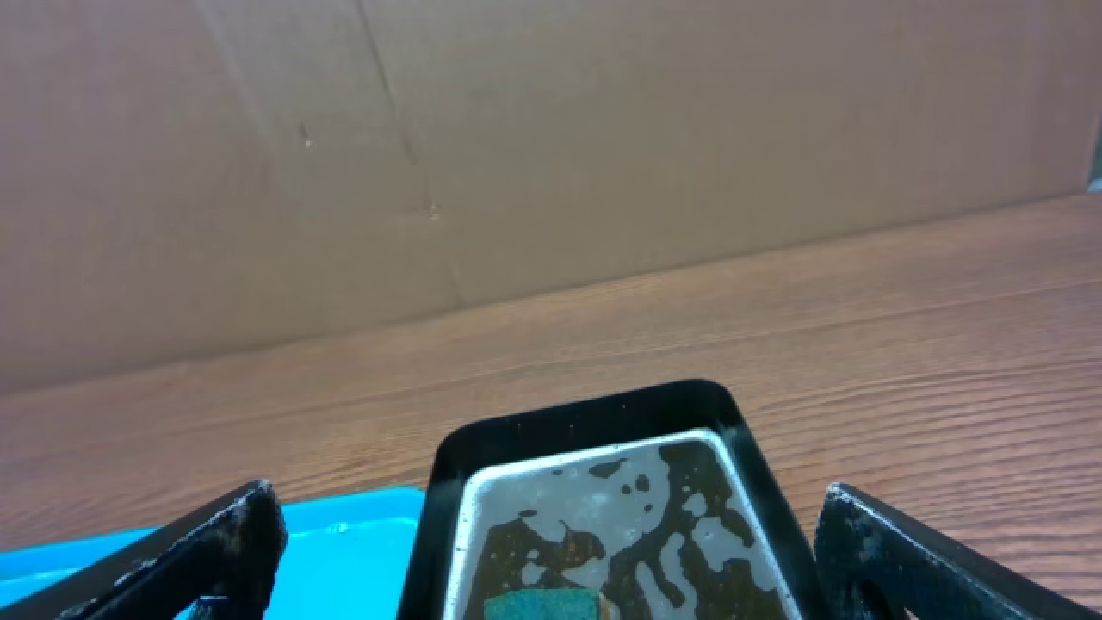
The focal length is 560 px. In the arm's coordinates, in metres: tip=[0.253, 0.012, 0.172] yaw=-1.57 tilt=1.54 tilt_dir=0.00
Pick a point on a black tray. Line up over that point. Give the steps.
Black tray: pixel (551, 543)
Spot straight below the gripper: below the image
Gap right in the image ≈ -0.040 m
Gap up in the image ≈ 0.155 m
Image right, in the arm's axes = (cos(yaw), sin(yaw)) = (cos(-1.57), sin(-1.57)) = (0.001, -1.000)
Image up, in the arm's axes = (-sin(yaw), cos(yaw)) = (1.000, 0.001)
Move = gap right * image right + gap up * image up = -0.040 * (0.001, -1.000) + 0.155 * (1.000, 0.001) = (0.155, 0.040) m
New position = tip + move = (0.253, 0.012) + (0.155, 0.040) = (0.408, 0.052) m
Length of the move = sqrt(0.155^2 + 0.040^2) = 0.160 m
Already lined up (within 0.02 m)? 0.160 >= 0.02, so no
